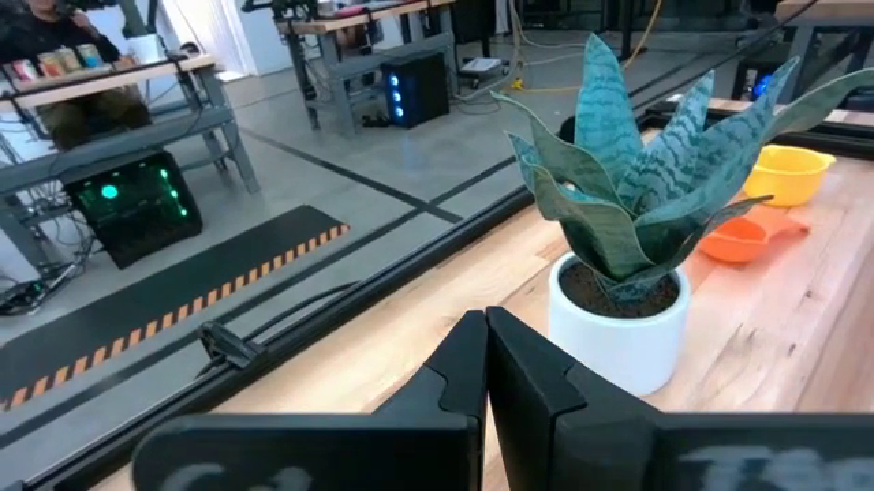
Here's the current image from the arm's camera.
The white pot near <626, 348>, left or right of the fingertips, and how much? Answer in centimetres.
=> 11.3 to the right
After going 9.1 cm forward, am I still short of the white pot near <626, 348>?
=> yes
